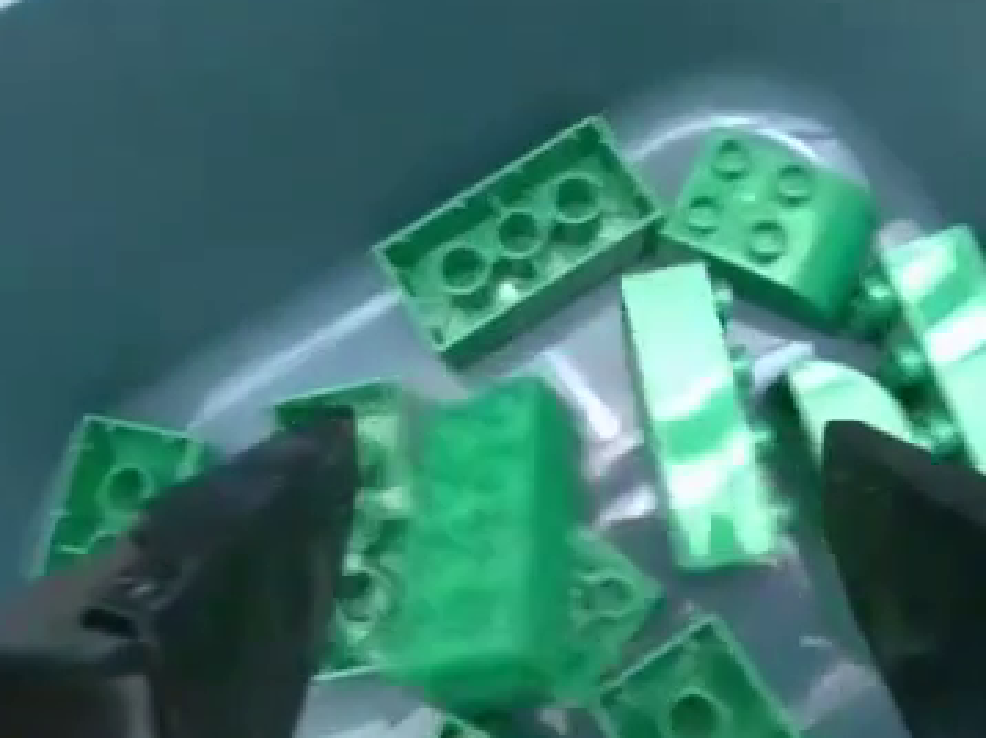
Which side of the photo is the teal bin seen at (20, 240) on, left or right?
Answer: Left
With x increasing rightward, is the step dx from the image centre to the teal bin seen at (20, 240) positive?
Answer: No
